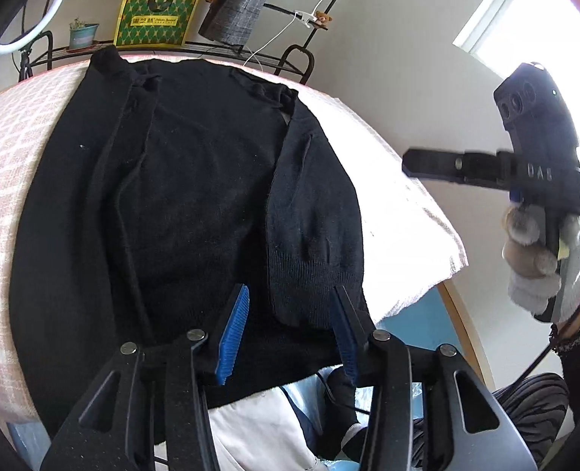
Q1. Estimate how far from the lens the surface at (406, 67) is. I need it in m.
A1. 0.917

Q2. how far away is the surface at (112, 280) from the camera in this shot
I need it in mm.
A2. 119

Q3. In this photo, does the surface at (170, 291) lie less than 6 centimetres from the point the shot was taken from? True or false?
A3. false

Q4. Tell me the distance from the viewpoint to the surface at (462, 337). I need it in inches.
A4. 28.6

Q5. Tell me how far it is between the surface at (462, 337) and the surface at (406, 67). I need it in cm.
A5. 139.7

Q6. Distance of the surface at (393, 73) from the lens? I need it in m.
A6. 0.994

